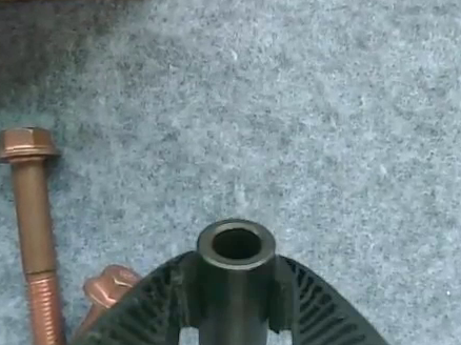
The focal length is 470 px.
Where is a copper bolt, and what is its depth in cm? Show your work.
Position in the image: (24, 147)
Edge pixels: (18, 128), (63, 329)
Apparent span = √((63 - 18)² + (329 - 128)²) = 206 px
Real span ≈ 6.4 cm
Distance from the camera = focal length × real span / apparent span = 470 × 6.4 / 206 = 14.6 cm
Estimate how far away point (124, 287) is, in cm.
14.2
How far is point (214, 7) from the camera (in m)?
0.161
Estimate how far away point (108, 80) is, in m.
0.160
